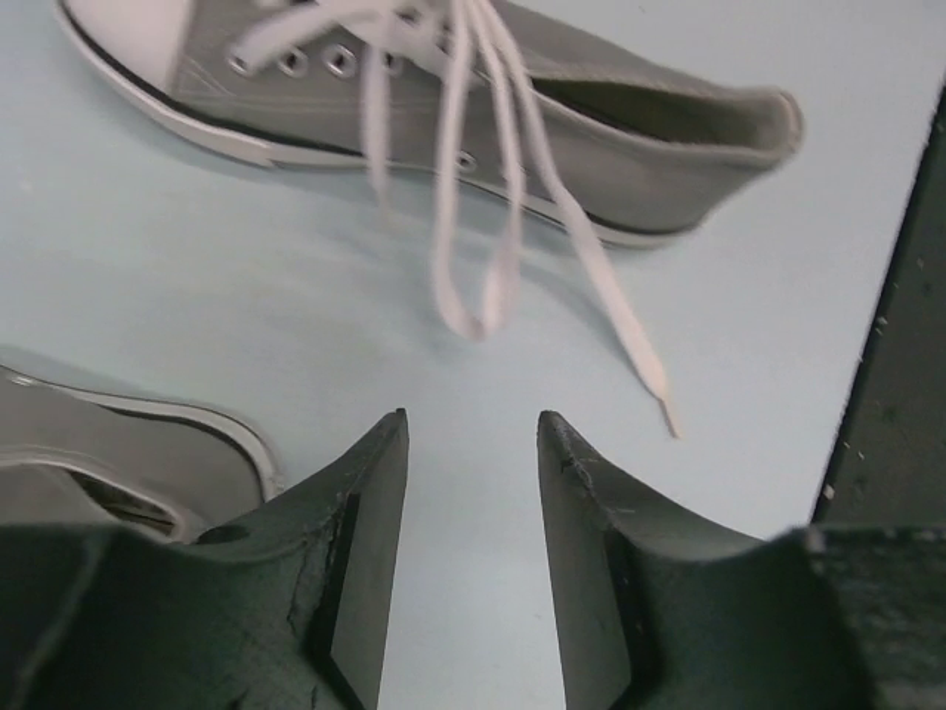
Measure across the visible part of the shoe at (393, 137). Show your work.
Real span ≈ 22.5 cm
Endpoints: (67, 29), (677, 231)
Apparent span = √((677 - 67)² + (231 - 29)²) = 643 px
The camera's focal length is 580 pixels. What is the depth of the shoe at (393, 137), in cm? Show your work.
Depth = focal length · real span / apparent span = 580 · 22.5 / 643 = 20.3 cm
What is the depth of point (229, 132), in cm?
21.1
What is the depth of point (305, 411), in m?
0.24
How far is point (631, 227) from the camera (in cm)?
21.2
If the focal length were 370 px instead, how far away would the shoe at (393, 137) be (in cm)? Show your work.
Depth = focal length · real span / apparent span = 370 · 22.5 / 643 = 12.9 cm
